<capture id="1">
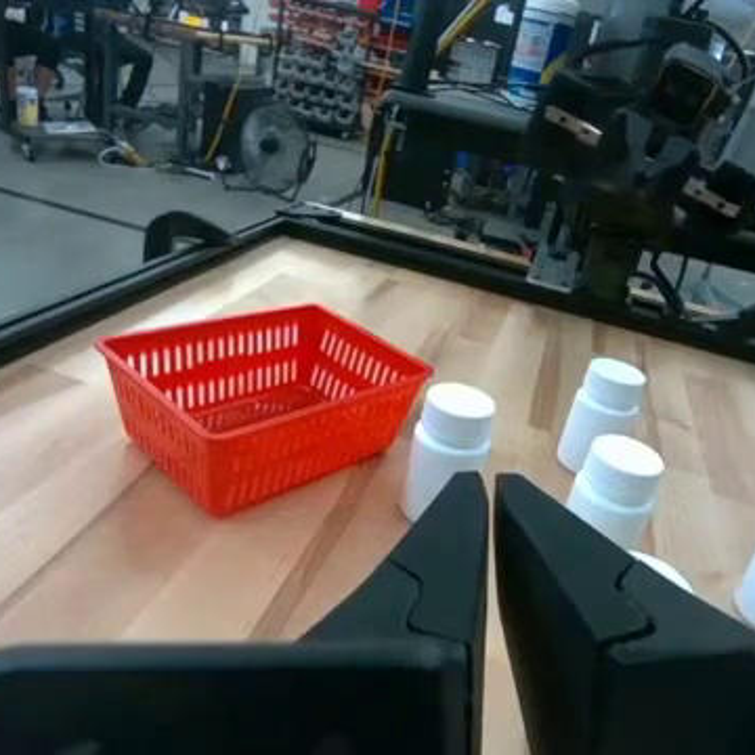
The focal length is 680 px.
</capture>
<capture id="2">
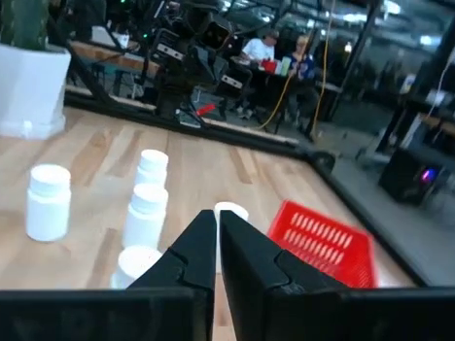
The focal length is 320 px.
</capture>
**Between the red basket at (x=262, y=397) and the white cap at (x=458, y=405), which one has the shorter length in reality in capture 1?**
The white cap.

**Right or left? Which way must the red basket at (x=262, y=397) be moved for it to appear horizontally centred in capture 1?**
Right.

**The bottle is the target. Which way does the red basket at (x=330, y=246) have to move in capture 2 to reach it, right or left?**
Left.

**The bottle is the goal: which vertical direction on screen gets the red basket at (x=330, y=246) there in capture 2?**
Up.

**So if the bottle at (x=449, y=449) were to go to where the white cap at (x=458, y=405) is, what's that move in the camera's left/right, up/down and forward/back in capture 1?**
Right 0.2 inches, up 0.9 inches, forward 0.3 inches.

